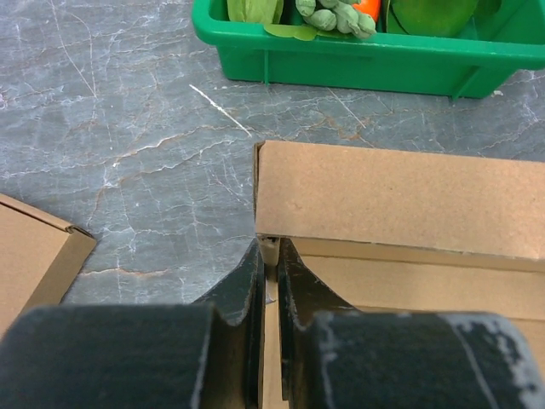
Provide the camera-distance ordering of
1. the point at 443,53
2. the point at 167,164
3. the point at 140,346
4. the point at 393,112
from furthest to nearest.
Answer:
the point at 393,112 > the point at 167,164 > the point at 443,53 > the point at 140,346

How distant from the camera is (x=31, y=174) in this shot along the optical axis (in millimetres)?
239

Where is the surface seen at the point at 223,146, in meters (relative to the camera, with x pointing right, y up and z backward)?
(-0.041, 0.044, -0.252)

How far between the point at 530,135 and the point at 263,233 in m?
0.28

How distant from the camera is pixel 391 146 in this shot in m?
0.26

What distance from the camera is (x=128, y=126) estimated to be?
0.26m

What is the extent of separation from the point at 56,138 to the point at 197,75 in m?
0.12

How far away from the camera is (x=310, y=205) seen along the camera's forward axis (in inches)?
3.51

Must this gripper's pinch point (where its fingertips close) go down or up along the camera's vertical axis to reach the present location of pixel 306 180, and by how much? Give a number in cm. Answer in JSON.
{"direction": "up", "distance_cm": 2.6}

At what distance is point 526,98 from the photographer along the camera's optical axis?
277mm

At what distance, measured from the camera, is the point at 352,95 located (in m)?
0.27

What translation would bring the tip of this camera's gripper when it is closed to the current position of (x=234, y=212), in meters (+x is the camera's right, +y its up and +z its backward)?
(-0.028, 0.014, -0.085)

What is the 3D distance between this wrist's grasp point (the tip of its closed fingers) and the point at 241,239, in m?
0.08

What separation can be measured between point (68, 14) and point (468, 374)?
0.38 m

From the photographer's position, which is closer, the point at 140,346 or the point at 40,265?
the point at 140,346

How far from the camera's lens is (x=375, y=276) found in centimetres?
20.4

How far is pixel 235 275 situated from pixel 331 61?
190mm

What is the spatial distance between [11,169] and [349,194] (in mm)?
261

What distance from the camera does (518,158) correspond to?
25.7 centimetres

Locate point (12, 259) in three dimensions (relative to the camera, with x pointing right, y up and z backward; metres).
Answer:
(-0.154, -0.031, -0.191)

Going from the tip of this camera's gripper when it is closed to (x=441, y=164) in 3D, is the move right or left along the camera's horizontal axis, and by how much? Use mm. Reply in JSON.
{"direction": "right", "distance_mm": 48}

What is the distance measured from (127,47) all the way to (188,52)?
0.05 metres

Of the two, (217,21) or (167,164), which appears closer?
(217,21)

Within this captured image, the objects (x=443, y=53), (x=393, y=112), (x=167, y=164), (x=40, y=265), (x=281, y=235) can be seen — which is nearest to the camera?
(x=281, y=235)

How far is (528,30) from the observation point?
9.31 inches

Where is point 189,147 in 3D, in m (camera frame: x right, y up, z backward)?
(-0.066, 0.043, -0.250)

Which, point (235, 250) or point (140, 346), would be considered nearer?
point (140, 346)
